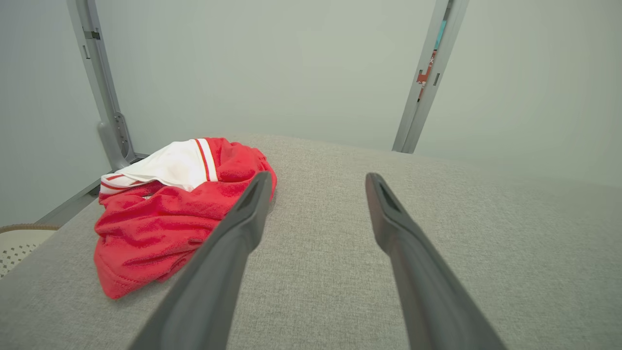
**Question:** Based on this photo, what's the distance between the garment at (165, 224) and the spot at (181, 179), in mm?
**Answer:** 72

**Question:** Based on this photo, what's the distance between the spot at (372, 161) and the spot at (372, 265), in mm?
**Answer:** 222

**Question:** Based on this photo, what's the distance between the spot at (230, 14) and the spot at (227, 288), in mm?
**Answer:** 766

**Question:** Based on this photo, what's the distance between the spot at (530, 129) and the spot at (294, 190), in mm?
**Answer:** 824

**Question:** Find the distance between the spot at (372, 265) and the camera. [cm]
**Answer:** 23.0

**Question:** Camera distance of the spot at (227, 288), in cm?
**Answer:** 6.3

